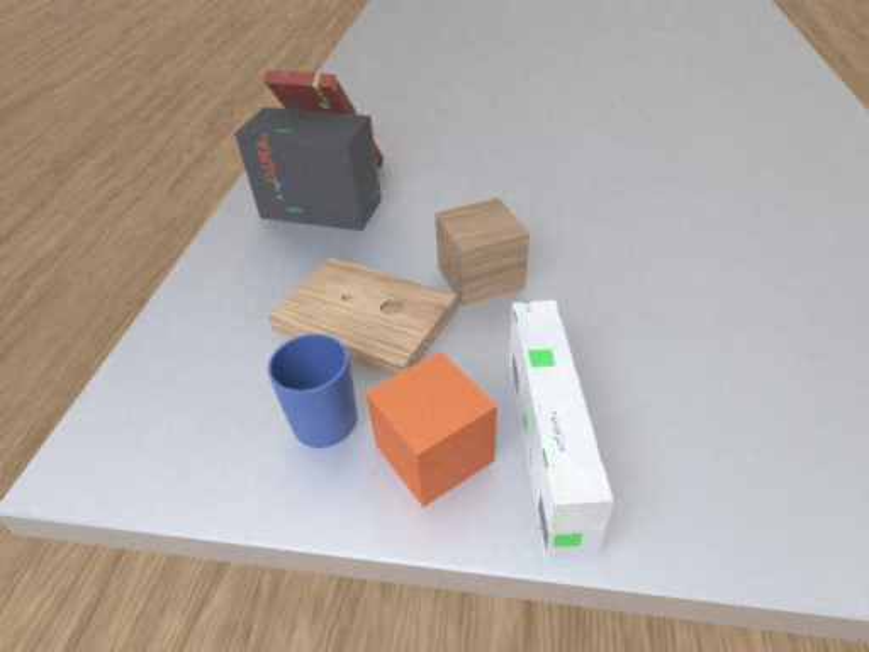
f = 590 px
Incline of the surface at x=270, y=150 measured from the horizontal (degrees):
90 deg
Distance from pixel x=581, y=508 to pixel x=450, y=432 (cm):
7.6 cm
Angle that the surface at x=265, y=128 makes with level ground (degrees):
2 deg
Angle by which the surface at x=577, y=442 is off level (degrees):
0 deg
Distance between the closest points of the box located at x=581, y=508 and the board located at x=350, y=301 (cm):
5.9 cm
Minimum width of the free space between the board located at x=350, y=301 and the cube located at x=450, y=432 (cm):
3.4 cm
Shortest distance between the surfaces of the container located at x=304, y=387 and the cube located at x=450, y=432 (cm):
1.8 cm
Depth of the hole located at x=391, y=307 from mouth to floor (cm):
0.5 cm
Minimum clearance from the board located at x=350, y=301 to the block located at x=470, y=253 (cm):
0.5 cm
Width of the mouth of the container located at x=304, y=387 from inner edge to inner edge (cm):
4.4 cm
